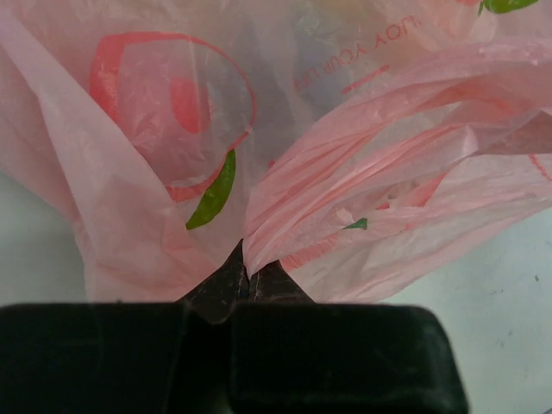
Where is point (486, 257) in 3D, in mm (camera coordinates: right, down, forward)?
(213, 49, 335)

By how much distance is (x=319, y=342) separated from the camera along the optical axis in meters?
0.032

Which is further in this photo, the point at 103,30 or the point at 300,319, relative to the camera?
the point at 103,30

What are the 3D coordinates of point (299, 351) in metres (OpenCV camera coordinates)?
(0.003, 0.014, 0.032)

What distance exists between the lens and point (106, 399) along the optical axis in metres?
0.029

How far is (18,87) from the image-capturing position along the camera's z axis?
16.5 centimetres

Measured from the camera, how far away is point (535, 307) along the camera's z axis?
368 millimetres

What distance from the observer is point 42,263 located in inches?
7.26

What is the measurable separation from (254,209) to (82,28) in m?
0.157

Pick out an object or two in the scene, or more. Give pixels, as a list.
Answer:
- film [248,259]

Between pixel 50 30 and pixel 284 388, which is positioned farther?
pixel 50 30

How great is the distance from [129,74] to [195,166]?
2.60 inches

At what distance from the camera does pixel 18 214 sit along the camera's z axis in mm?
180

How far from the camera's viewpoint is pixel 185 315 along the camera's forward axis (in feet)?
0.132

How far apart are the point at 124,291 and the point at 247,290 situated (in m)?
0.113

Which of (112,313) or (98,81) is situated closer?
(112,313)

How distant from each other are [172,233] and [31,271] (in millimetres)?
80

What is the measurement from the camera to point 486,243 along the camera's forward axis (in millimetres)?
335
